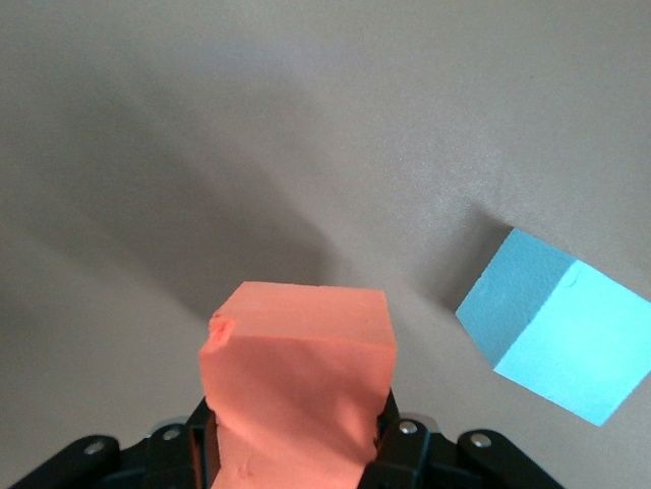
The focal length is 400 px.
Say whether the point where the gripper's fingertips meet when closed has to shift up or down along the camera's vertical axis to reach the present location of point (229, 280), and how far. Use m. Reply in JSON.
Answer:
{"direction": "up", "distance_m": 0.040}

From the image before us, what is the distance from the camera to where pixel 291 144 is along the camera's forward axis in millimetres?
203

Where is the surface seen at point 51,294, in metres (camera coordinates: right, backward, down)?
(-0.160, -0.226, 0.028)

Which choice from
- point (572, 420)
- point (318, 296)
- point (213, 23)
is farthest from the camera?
point (572, 420)

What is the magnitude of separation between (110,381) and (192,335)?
0.063 metres

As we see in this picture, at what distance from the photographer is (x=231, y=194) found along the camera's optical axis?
0.210 m

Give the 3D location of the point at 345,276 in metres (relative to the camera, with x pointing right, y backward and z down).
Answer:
(0.010, -0.221, 0.017)

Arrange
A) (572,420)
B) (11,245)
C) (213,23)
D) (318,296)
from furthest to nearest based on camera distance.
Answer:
(572,420) → (11,245) → (213,23) → (318,296)

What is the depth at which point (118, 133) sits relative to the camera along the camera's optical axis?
0.665 feet

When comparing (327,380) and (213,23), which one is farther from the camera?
(213,23)

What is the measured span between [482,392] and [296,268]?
13.7cm

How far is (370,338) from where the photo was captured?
0.119m

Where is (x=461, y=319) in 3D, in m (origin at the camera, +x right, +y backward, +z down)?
(0.073, -0.215, 0.040)

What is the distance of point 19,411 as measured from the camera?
246 mm

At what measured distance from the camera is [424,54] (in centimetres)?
19.1

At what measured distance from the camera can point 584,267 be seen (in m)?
0.159

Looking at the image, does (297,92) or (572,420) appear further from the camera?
(572,420)

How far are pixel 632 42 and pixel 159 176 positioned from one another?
245mm

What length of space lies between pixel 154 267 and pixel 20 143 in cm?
9.3

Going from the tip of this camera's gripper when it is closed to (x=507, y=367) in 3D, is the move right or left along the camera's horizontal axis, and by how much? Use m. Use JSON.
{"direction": "right", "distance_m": 0.089}

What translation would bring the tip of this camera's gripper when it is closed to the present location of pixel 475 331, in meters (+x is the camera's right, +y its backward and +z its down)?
(0.085, -0.033, -0.017)

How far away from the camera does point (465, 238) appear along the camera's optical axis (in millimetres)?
215

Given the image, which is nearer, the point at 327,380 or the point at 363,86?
the point at 327,380

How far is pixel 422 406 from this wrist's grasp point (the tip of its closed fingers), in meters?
0.112

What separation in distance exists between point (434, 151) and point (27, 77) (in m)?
0.209

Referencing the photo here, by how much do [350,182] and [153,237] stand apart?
0.112m

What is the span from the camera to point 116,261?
22.0 centimetres
